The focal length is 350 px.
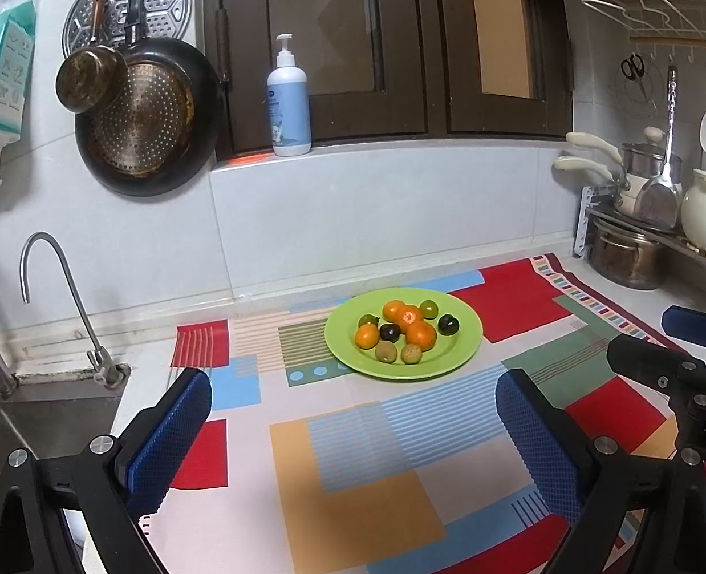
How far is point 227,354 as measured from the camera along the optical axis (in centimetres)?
47.5

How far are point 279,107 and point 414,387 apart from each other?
410mm

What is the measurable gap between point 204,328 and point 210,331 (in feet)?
0.043

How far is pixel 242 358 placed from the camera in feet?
1.526

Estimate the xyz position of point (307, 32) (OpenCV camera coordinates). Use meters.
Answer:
(-0.075, -0.413, 0.457)

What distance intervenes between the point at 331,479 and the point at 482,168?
524 mm

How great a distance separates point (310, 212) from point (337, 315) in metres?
0.159

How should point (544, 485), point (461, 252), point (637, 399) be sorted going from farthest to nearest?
point (461, 252)
point (637, 399)
point (544, 485)

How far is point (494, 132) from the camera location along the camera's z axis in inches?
23.57

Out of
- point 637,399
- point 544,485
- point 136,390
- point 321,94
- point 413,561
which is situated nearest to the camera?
point 544,485

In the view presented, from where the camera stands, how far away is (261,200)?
1.587 feet

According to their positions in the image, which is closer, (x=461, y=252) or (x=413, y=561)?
(x=413, y=561)

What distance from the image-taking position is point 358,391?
0.399m

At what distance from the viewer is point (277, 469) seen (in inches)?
11.97

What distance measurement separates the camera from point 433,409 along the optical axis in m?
0.362

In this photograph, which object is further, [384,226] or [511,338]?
[384,226]

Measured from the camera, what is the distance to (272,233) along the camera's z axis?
510 mm

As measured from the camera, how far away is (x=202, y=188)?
45.1cm

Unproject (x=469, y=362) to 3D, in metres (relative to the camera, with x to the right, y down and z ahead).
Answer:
(0.149, 0.097, 0.426)

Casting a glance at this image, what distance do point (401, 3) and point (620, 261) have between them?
0.626 m

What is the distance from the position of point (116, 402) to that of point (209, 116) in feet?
1.361

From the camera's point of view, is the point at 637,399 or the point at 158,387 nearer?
the point at 637,399

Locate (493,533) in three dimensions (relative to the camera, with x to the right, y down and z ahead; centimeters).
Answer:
(11.5, 20.6, 22.2)
